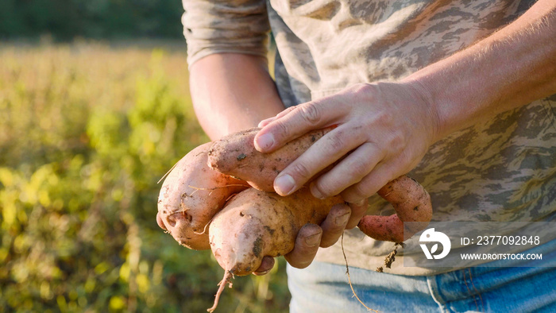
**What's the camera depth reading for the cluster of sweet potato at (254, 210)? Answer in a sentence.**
I'd say 23.7 in.

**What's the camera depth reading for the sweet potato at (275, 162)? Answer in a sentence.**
I'd say 23.0 in.

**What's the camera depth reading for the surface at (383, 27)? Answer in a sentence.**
I'd say 24.6 in.

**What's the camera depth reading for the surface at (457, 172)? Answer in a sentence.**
I'd say 25.6 in.

